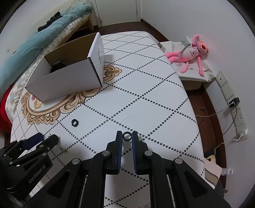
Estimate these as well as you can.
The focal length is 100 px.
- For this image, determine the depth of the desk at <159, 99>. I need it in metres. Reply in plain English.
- The desk at <159, 99> lies at roughly 0.158 m from the camera.
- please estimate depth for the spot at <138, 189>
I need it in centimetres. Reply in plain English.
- The spot at <138, 189> sits 10.2 cm from the camera.
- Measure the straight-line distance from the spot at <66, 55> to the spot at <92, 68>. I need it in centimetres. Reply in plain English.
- The actual distance between the spot at <66, 55> and the spot at <92, 68> is close to 14.8 cm.
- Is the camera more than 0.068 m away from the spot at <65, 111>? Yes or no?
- yes
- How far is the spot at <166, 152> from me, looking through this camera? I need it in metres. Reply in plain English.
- The z-distance from the camera to the spot at <166, 152> is 0.121 m.
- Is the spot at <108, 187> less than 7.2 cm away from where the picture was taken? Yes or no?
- no
